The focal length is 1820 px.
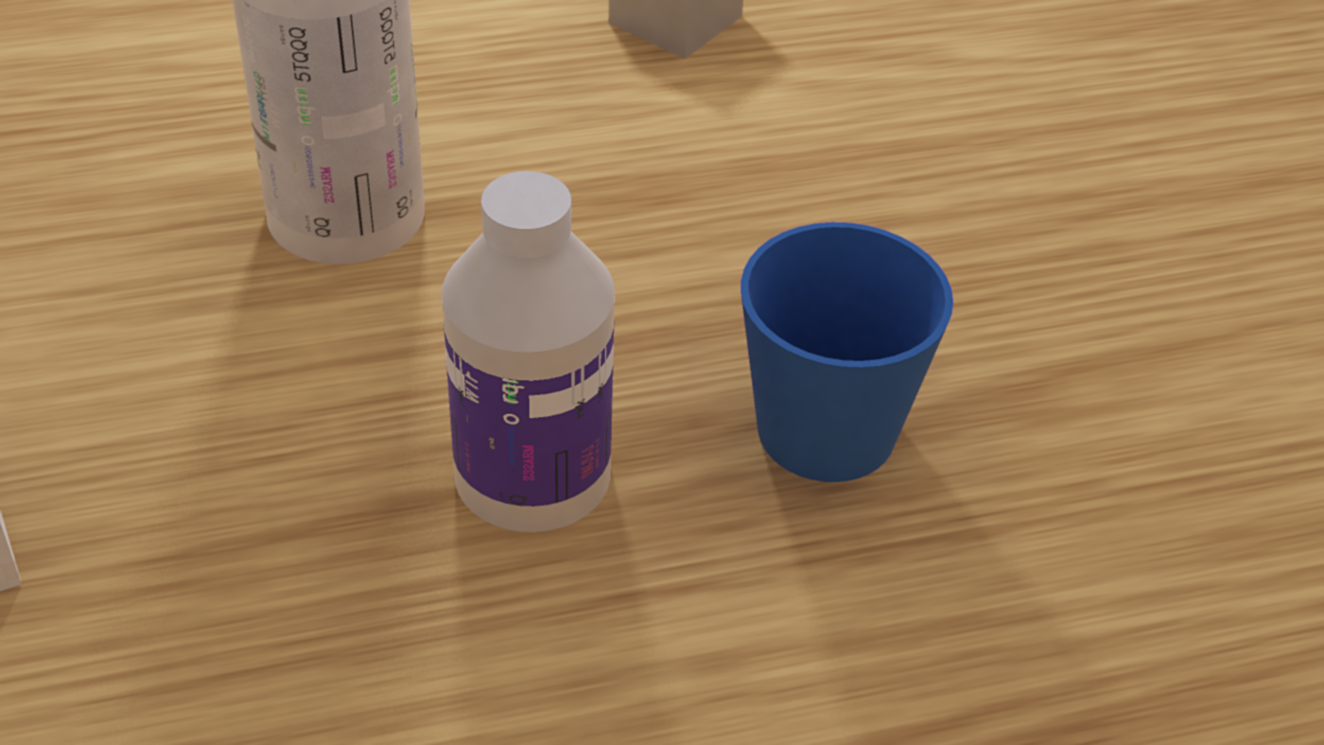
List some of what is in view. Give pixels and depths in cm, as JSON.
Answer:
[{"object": "cup", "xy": [840, 318], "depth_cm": 72.6}]

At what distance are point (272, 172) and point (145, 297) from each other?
0.076 m

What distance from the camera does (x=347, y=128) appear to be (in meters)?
0.738

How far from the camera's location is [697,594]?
2.195ft

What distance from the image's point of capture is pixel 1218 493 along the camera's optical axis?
71.3 cm

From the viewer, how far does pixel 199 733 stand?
0.620 metres

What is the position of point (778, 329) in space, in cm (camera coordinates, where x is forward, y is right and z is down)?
(71.9, 4.6, -1.7)

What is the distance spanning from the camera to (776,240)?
2.278ft

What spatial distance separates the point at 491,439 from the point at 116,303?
0.686 feet

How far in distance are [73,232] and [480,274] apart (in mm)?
267

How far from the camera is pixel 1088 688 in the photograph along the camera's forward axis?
646 mm

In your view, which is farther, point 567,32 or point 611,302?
point 567,32

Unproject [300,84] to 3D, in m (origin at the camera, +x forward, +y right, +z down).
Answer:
(0.721, -0.143, -0.114)

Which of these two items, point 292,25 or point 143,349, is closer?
point 292,25

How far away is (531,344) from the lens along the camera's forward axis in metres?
0.618

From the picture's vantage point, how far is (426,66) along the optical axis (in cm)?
89.2

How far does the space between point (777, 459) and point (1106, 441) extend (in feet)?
0.441

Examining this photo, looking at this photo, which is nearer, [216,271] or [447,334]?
[447,334]
